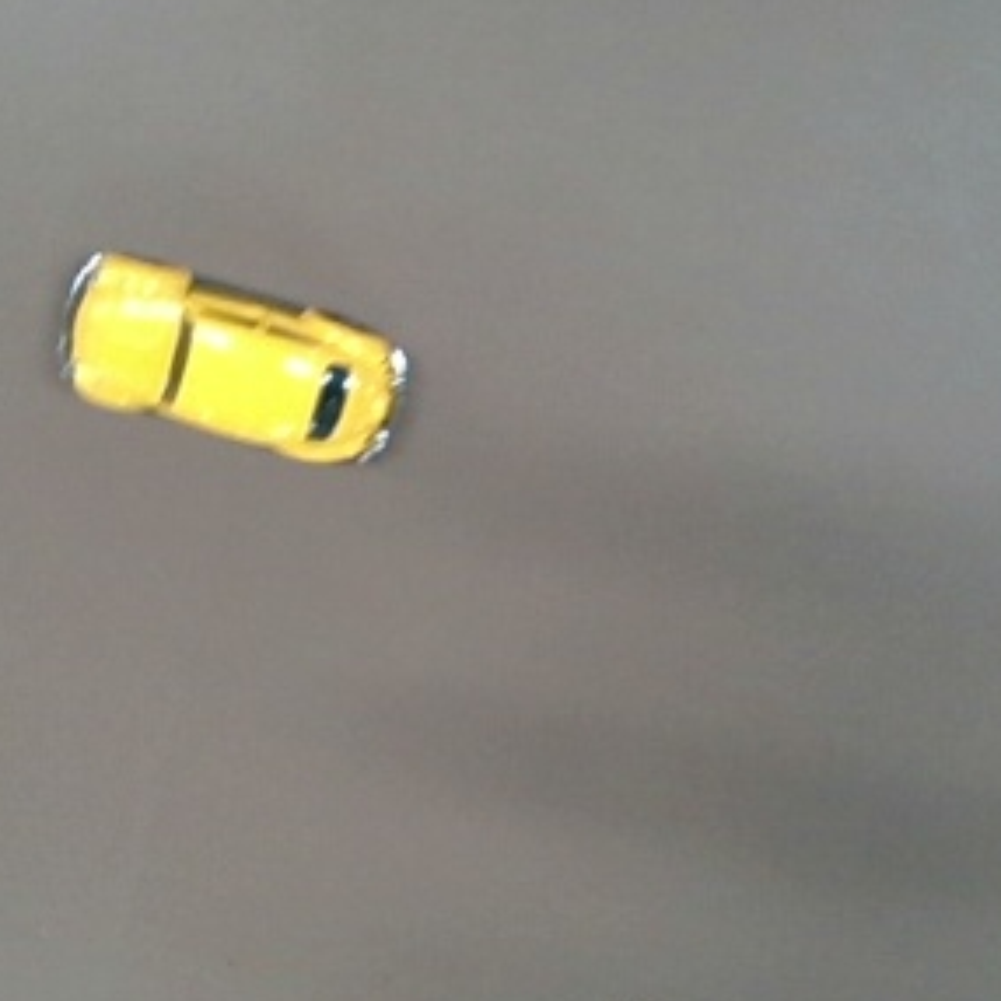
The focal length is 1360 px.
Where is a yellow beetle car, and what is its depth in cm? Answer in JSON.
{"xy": [176, 344], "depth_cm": 42.1}
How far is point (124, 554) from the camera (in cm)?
47.8
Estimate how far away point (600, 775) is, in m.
0.496
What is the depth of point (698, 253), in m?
0.439
